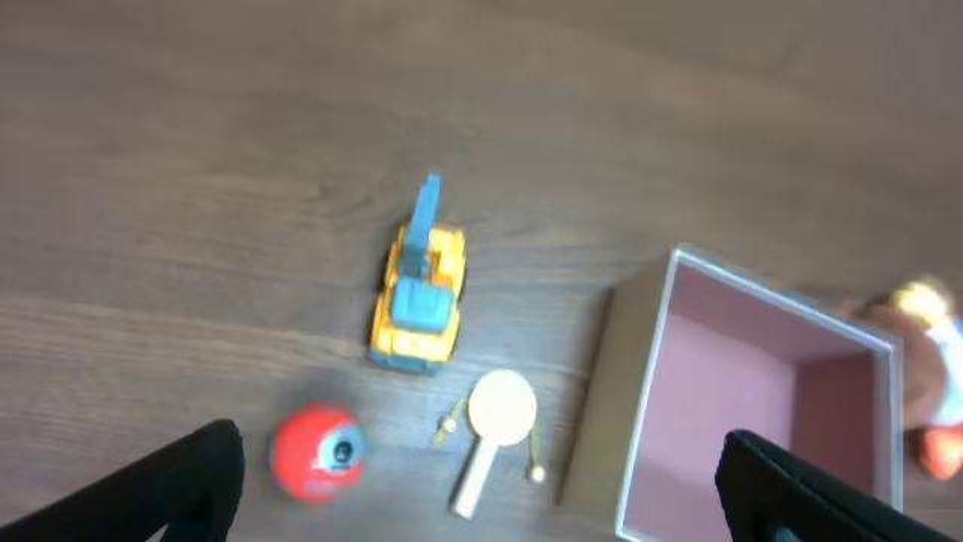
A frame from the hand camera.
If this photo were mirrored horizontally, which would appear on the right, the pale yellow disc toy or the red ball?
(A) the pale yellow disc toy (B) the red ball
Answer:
(B) the red ball
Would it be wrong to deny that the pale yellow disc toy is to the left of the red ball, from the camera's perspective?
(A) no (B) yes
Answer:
(A) no
